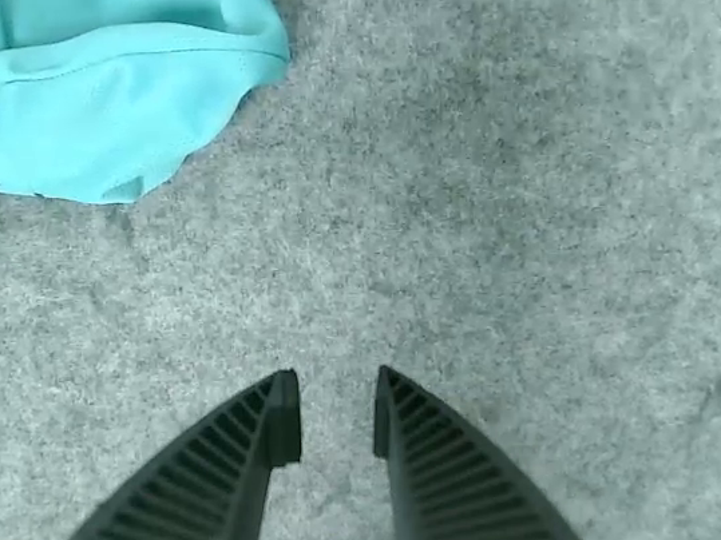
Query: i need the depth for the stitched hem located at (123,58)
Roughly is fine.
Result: 173 millimetres
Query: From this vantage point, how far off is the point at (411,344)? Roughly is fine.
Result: 224 millimetres
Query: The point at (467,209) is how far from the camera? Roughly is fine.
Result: 221 millimetres
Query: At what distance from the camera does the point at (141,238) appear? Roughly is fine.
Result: 214 millimetres
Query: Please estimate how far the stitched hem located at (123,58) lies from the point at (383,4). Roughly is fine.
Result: 90 millimetres
